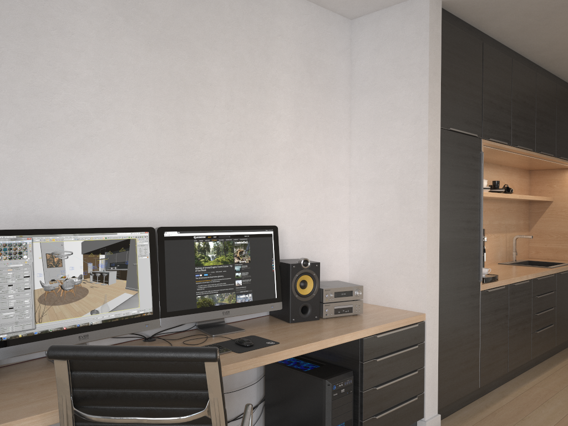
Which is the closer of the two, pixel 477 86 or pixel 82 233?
pixel 82 233

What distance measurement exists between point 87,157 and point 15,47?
19.7 inches

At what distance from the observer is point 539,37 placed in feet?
12.2

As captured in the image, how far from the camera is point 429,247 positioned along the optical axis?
3.01 metres

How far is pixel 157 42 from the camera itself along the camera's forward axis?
7.82 feet

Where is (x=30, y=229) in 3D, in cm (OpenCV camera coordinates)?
(-96, 6, 186)

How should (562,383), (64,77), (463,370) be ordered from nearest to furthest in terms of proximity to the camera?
1. (64,77)
2. (463,370)
3. (562,383)

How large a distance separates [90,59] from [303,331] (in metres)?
1.63

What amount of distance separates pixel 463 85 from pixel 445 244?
1088mm

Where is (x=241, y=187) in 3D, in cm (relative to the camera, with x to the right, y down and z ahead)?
(-24, -14, 275)

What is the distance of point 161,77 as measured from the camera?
2.40 metres

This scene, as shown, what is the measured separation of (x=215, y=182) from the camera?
2630 mm

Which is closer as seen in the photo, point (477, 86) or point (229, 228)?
point (229, 228)

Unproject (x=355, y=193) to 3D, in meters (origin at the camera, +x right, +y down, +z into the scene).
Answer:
(0.49, -0.13, 3.39)

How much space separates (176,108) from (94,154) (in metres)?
0.49

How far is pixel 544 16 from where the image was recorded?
3.33 metres

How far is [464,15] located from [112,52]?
236cm

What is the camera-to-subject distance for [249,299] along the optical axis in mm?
2569

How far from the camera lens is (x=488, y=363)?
362 cm

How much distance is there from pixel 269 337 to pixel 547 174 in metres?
4.58

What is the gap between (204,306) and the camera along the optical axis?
7.87 ft

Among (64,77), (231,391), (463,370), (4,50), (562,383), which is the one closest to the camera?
(4,50)

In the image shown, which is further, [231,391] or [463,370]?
[463,370]
